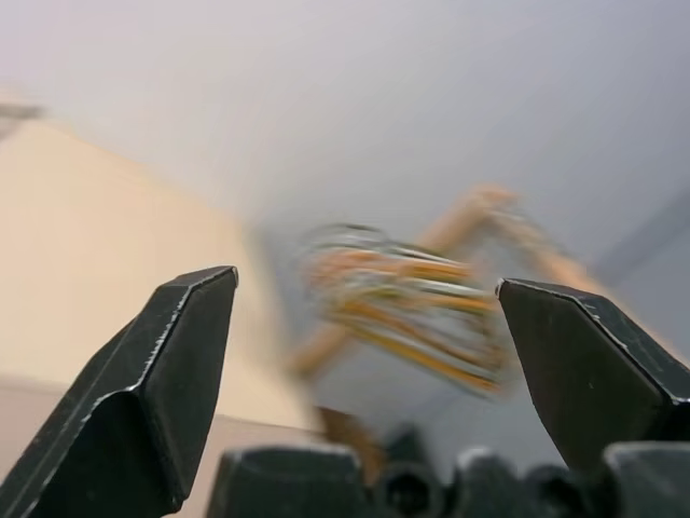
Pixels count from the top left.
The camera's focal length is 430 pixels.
the point at (381, 317) range from camera (cm): 43.9
which farther the point at (599, 313) vs the point at (441, 300): point at (441, 300)
sensor-to-point at (524, 318) distance (cm): 9.5
the point at (417, 301) observed depth (cm): 44.1
depth at the point at (202, 432) (cm): 7.9
the point at (381, 317) → the point at (417, 301) length (cm): 4.2
line length the point at (441, 300) to the point at (202, 432) (cm): 39.5
